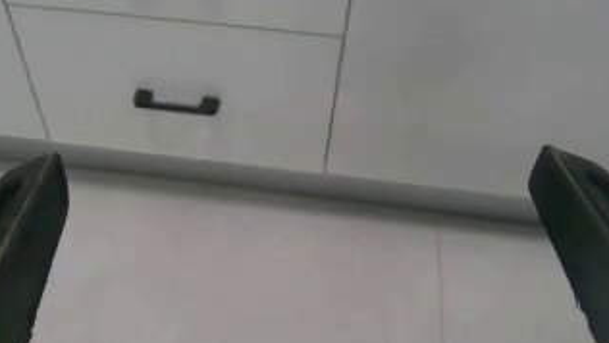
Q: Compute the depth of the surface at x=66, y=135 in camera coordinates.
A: 81.3 centimeters
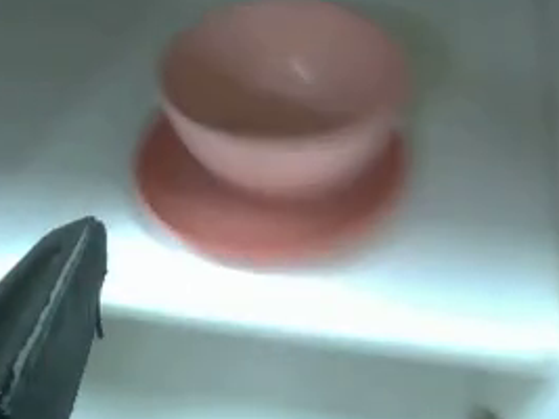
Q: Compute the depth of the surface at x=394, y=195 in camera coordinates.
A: 41.5 centimeters
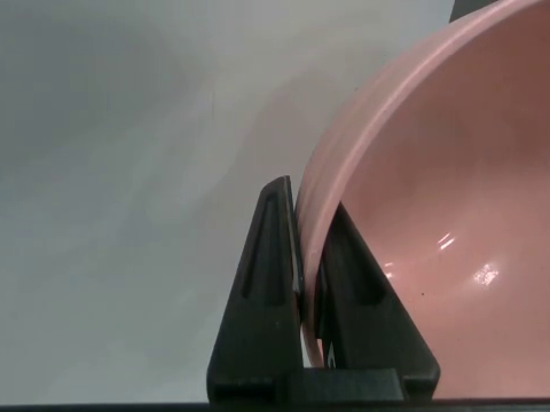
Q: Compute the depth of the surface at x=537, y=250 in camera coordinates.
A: 15.5 centimeters
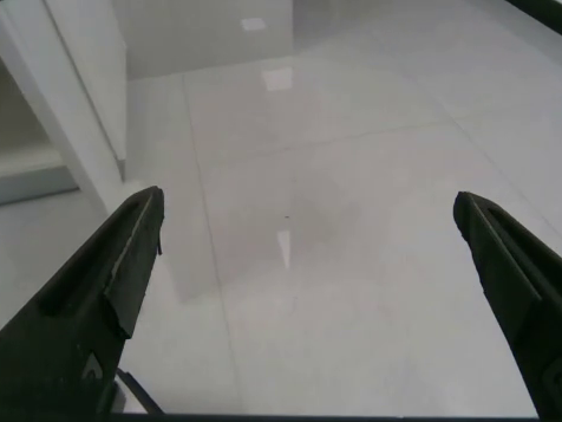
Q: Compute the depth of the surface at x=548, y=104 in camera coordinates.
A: 121.1 centimeters
